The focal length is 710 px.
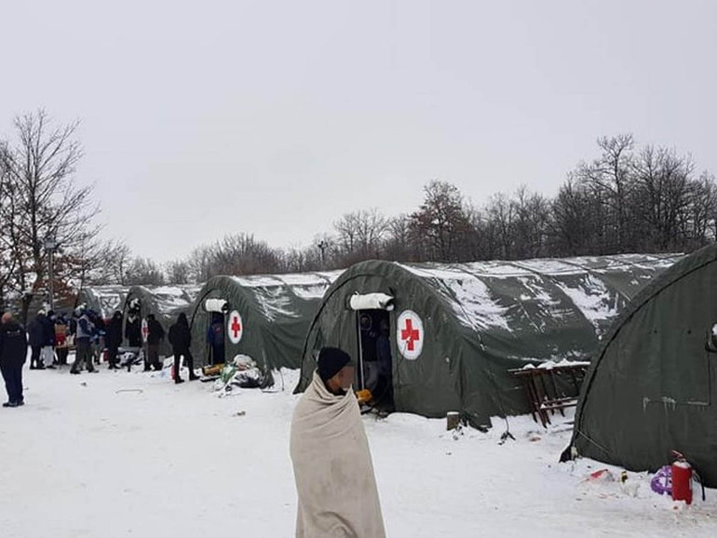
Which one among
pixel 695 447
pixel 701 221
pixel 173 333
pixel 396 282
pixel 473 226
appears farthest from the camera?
pixel 473 226

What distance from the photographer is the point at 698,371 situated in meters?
7.08

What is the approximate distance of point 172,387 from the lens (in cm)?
1648

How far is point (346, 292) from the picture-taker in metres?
13.0

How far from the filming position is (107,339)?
68.5 ft

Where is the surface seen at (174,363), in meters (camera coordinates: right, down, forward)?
(-4.44, 2.28, 17.19)

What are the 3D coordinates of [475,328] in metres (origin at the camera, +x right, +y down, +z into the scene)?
(1.75, 0.88, 10.66)

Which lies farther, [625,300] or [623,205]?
[623,205]

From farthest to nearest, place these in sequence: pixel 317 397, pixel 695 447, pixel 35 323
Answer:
pixel 35 323, pixel 695 447, pixel 317 397

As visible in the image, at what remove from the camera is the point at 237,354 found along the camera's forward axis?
1703 centimetres

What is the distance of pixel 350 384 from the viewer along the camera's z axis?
4.22m

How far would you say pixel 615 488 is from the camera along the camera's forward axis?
23.7 feet

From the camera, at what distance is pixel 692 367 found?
7.14 metres

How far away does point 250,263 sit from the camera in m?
66.9

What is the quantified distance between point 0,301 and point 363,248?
37977 mm

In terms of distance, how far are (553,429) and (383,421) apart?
2.72 meters

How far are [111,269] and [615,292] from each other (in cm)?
3327

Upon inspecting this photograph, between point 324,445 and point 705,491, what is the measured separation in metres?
4.52

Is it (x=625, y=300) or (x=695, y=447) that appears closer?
(x=695, y=447)

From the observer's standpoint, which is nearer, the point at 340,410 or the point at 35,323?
the point at 340,410

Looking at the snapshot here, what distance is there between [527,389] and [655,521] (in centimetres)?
420

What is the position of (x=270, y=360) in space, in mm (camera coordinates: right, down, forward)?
(-1965, 2048, 15906)

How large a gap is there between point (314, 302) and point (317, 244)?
61.9m
